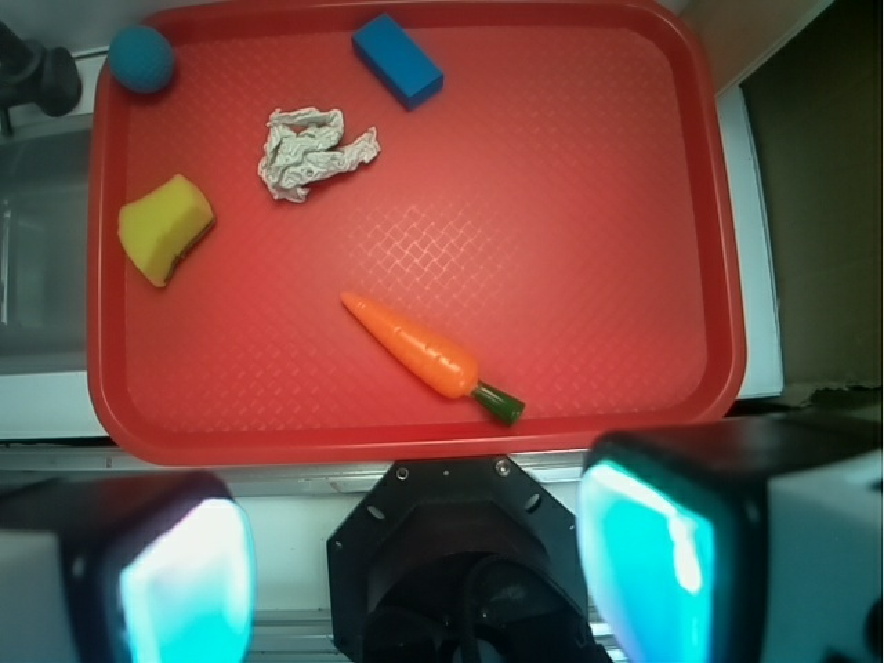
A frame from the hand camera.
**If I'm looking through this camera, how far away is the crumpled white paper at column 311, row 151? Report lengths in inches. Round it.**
10 inches

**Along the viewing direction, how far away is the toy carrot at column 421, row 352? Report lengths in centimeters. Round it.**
27 centimeters

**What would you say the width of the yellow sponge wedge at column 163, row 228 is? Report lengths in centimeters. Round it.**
6 centimeters

